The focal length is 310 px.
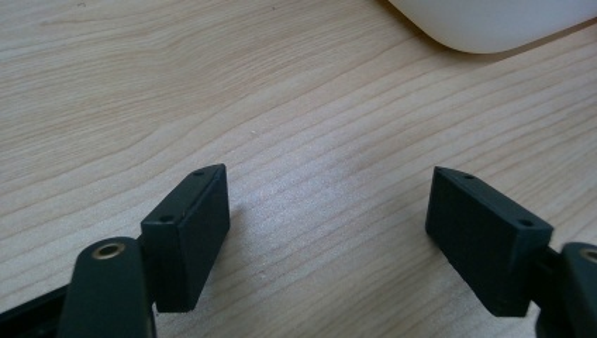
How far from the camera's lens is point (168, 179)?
0.373ft

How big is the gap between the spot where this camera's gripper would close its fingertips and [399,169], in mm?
30

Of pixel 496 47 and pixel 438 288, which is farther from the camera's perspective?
pixel 496 47

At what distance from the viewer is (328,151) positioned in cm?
12.1

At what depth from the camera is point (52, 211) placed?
0.350ft

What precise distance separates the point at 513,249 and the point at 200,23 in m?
0.163

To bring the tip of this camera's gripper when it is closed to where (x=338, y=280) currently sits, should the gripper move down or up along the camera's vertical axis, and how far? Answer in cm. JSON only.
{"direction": "down", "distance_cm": 2.8}

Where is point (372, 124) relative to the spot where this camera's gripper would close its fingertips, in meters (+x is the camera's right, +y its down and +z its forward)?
(0.021, -0.026, 0.014)

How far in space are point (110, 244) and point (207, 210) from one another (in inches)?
0.84

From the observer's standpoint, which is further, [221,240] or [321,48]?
[321,48]

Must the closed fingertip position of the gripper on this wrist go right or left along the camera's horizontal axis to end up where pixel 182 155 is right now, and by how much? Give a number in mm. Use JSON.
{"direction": "left", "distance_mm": 55}

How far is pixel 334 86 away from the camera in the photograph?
5.40 inches

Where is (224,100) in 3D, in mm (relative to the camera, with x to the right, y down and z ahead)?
(-32, -30, 133)

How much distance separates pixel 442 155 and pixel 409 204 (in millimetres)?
27

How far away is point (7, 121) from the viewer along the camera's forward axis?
0.410ft

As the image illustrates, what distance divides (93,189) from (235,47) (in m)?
0.089

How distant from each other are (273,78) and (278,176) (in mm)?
51

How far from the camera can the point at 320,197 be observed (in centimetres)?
11.1

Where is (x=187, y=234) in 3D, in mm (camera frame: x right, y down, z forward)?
(-24, 14, 66)

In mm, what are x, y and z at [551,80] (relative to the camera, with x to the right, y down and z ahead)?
(117, -41, 140)

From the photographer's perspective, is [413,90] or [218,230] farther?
[413,90]

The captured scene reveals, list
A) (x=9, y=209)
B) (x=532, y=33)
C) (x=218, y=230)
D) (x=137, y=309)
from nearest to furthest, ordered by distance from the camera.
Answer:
(x=137, y=309) < (x=218, y=230) < (x=9, y=209) < (x=532, y=33)

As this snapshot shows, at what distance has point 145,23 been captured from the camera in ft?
0.516

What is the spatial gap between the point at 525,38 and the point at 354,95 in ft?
0.254

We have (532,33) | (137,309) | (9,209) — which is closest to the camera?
(137,309)

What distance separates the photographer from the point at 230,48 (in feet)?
0.487

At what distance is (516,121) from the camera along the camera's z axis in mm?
129
